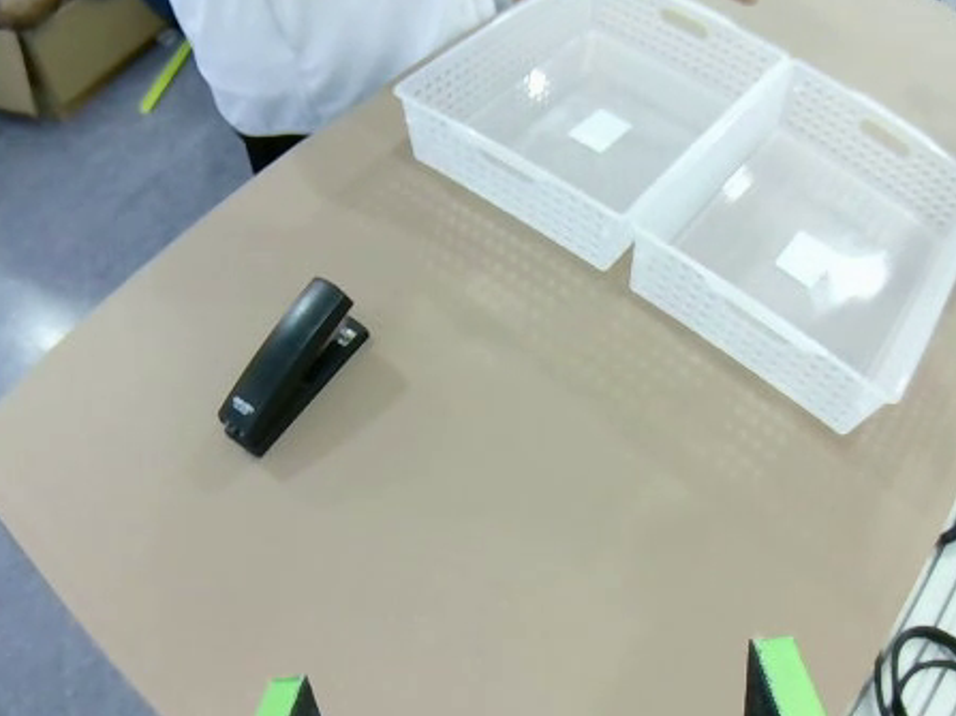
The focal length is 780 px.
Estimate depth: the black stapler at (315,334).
48.5 centimetres
